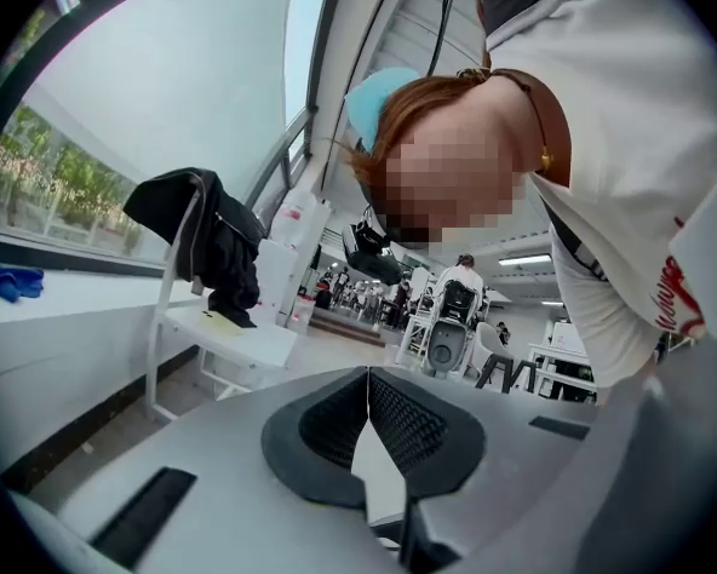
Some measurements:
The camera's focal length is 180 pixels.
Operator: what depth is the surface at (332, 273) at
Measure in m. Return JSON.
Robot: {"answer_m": 5.348}
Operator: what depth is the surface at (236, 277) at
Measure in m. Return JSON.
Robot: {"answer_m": 0.625}
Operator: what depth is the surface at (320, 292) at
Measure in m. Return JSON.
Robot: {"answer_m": 4.401}
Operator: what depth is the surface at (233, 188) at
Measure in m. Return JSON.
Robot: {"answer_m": 1.236}
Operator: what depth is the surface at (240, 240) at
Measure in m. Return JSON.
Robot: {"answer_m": 0.628}
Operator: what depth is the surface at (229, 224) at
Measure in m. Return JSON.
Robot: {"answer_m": 0.547}
